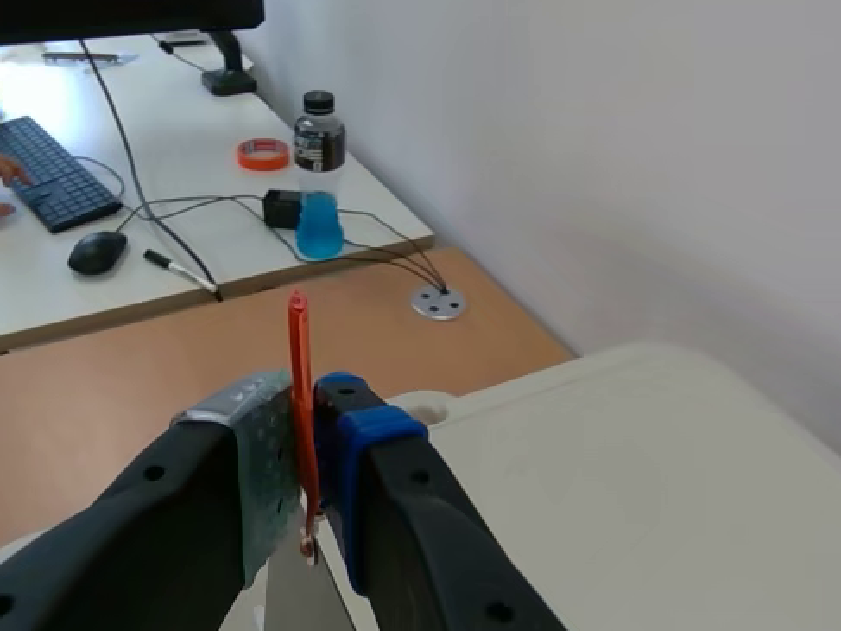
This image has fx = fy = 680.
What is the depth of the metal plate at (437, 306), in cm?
90.7
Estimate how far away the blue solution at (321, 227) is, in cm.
94.6
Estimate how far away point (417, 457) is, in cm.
9.7
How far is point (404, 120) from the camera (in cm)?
105.4
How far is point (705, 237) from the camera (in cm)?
63.9
